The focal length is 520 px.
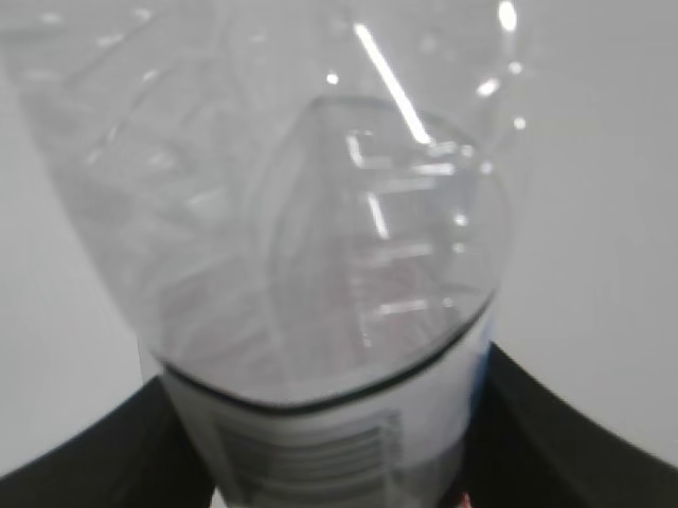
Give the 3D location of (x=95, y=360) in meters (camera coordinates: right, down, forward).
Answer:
(-0.151, 0.077, 0.322)

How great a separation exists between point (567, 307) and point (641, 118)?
0.428 feet

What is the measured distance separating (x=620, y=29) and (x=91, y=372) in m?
0.403

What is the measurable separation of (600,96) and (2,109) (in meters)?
0.374

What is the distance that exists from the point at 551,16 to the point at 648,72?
7.3 cm

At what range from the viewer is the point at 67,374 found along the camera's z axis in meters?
0.319

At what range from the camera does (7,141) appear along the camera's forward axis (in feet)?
1.063

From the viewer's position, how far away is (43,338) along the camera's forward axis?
32.7 centimetres

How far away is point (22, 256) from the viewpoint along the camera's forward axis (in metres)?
0.325

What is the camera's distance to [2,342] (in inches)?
12.22

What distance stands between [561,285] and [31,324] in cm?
32.2

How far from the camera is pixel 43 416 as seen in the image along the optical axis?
0.317 m

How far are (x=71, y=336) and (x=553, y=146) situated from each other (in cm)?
32.4

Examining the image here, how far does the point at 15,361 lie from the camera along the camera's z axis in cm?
31.1

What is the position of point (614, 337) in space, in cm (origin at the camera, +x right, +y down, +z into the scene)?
(15.2, 5.7, 29.2)

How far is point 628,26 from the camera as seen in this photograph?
34.4cm

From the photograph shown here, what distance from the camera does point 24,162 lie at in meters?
0.337

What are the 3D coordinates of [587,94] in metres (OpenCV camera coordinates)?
(0.158, -0.090, 0.336)
